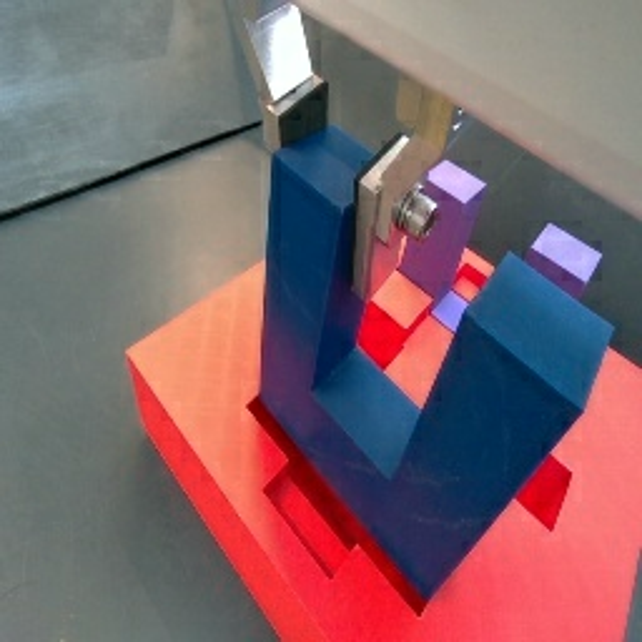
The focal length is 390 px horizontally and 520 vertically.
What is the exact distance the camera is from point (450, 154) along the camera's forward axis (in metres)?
0.376

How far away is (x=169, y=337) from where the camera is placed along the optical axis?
0.217 metres

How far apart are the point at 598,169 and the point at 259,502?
15.0 centimetres

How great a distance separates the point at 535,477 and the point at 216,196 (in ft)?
1.090

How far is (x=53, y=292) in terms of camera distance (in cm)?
30.1

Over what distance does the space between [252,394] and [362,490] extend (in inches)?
2.86

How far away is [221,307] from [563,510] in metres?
0.196

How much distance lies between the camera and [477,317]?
100 mm

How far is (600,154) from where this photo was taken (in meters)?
0.061

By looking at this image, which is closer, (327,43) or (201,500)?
(201,500)

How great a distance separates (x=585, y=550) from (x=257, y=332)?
180 mm

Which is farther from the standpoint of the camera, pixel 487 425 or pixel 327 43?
pixel 327 43

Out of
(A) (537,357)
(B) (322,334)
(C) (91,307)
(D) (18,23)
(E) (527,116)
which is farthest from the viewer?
(D) (18,23)

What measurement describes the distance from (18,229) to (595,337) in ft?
1.345

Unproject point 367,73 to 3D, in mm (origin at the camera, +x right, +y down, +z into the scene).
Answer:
(55, -192, 403)

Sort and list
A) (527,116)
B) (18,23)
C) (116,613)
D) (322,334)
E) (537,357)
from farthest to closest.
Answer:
(18,23) → (116,613) → (322,334) → (537,357) → (527,116)

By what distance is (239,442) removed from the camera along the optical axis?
0.610ft

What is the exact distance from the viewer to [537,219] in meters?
0.336

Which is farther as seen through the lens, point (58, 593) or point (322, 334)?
point (58, 593)

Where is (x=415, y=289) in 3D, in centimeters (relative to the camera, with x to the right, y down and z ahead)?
(6.9, -1.6, 26.8)

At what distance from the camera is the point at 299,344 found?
153 millimetres

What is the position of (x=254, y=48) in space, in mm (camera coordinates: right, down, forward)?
(-18, -62, 118)

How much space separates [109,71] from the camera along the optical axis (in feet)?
1.317
